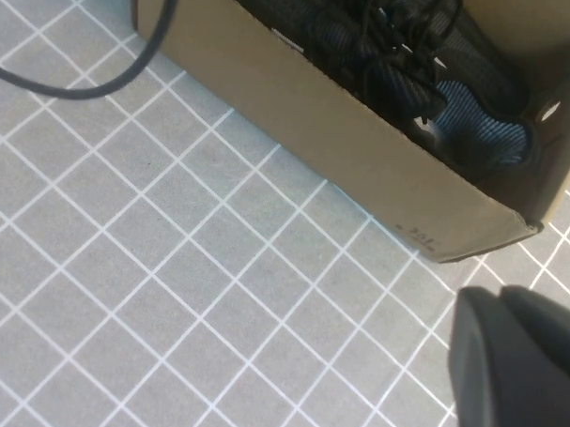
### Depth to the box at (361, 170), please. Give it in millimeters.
Somewhere near 421 millimeters.

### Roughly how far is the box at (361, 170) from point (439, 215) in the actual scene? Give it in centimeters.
Roughly 6.5 centimeters.

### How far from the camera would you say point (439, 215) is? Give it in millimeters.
The camera is 409 millimeters from point (439, 215).

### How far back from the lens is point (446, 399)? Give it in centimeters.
Roughly 44.3 centimeters from the viewpoint.

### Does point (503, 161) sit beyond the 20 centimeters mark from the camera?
Yes.

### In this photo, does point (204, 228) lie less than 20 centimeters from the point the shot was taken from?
No.

